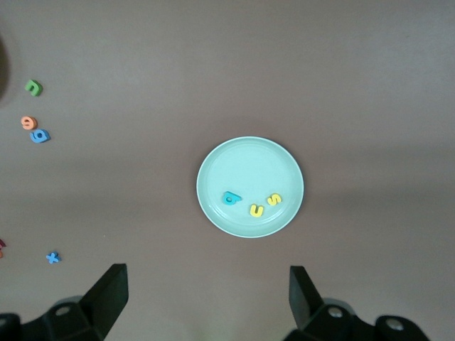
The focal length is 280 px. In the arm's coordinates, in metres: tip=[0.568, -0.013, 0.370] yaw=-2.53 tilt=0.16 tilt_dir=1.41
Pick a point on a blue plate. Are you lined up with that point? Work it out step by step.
Blue plate: pixel (249, 170)
Going straight down, the gripper lands at: (243, 158)
Gap right in the picture ≈ 0.011 m
Gap up in the picture ≈ -0.024 m
Picture right, in the arm's axes = (cos(yaw), sin(yaw)) = (cos(-2.53), sin(-2.53)) = (-0.819, -0.574)
Picture up, in the arm's axes = (-sin(yaw), cos(yaw)) = (0.574, -0.819)
Move = gap right * picture right + gap up * picture up = 0.011 * (-0.819, -0.574) + (-0.024) * (0.574, -0.819) = (-0.023, 0.013) m
Goal = tip + move = (0.568, -0.013) + (-0.023, 0.013) = (0.545, 0.000) m
Distance to move = sqrt((-0.023)^2 + 0.013^2) = 0.026 m
Lined up (within 0.02 m)? 0.026 >= 0.02, so no
